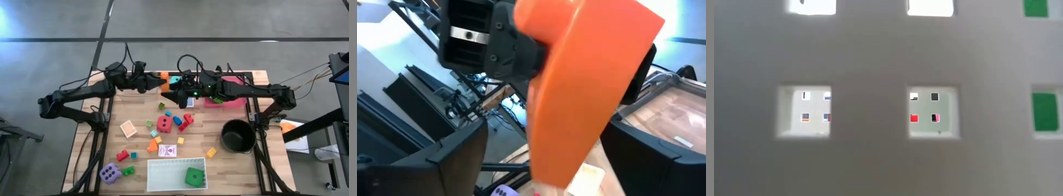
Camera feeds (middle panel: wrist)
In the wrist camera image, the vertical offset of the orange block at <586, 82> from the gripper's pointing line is 3.7 cm up.
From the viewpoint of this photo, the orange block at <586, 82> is 7.1 cm away.
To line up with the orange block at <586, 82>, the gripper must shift right.
